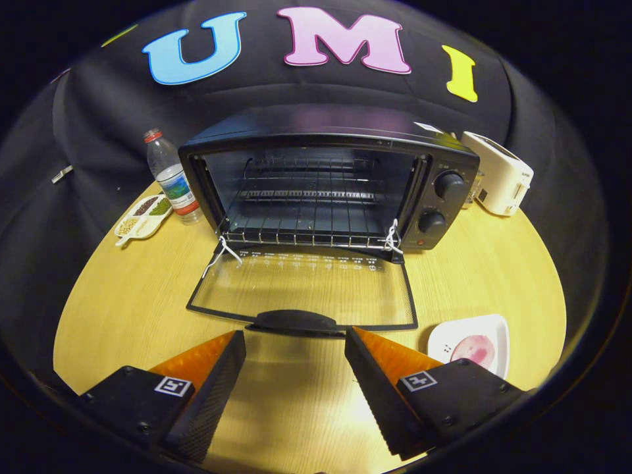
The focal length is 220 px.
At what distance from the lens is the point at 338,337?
0.229m

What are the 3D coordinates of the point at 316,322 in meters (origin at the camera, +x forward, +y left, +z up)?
(0.243, -0.003, -0.119)

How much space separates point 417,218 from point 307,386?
26.1cm

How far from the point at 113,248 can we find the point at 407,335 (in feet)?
2.013

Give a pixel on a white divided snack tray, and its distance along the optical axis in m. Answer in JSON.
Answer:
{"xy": [143, 217], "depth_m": 0.389}

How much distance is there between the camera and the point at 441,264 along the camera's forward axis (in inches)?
11.67

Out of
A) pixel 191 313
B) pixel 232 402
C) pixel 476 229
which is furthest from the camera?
pixel 476 229

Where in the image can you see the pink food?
(474, 348)

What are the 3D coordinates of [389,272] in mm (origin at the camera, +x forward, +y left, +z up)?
(291, -105, -57)

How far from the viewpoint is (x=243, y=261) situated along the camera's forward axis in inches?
12.23

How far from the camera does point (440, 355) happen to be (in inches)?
7.70

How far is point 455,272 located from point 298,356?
268 mm

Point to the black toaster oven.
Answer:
(328, 178)

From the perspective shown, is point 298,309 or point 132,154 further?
point 132,154

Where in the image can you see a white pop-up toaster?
(498, 173)

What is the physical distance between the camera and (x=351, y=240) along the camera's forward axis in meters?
0.284

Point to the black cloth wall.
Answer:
(65,131)

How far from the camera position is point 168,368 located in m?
0.072

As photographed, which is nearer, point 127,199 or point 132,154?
point 132,154

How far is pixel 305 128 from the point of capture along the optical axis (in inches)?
7.30

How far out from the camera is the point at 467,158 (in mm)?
173

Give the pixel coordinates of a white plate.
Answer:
[496, 330]

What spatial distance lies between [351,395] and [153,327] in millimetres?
297
